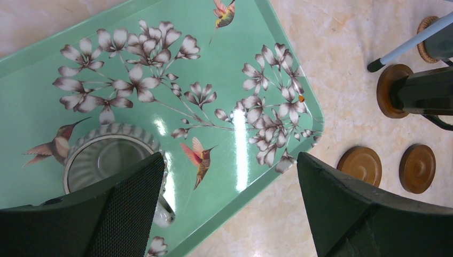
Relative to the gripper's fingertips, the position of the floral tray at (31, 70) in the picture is higher.
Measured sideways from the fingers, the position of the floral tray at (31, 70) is 217 millimetres to the left.
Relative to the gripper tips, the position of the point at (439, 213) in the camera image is lower.
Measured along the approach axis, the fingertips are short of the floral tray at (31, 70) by 128 millimetres.
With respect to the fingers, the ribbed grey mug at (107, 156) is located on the left.
